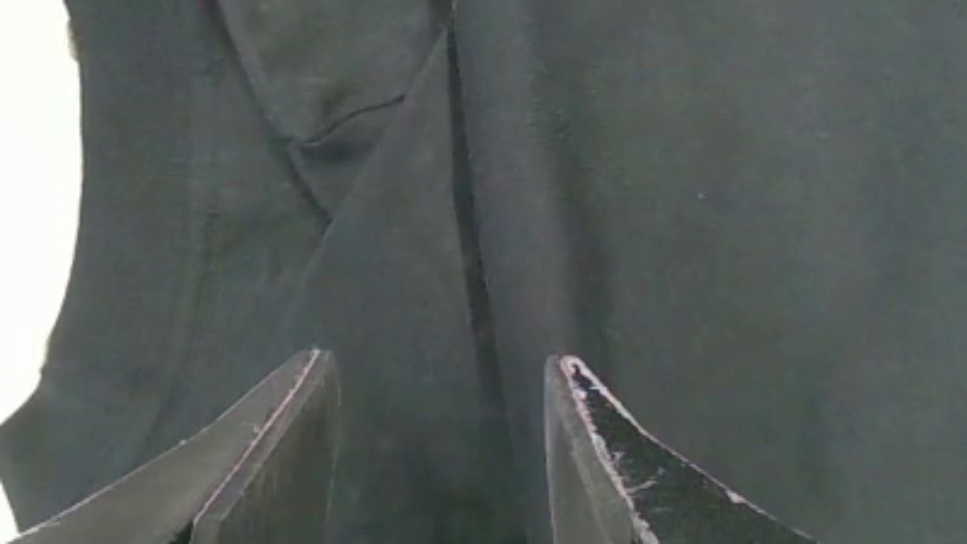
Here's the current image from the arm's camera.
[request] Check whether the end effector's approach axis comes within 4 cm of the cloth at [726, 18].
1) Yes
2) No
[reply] 2)
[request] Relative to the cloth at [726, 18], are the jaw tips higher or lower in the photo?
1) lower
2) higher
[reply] 1)
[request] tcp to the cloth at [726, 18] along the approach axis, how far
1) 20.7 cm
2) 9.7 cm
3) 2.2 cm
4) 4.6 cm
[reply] 2)
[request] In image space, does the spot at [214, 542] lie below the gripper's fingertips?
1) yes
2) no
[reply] 1)
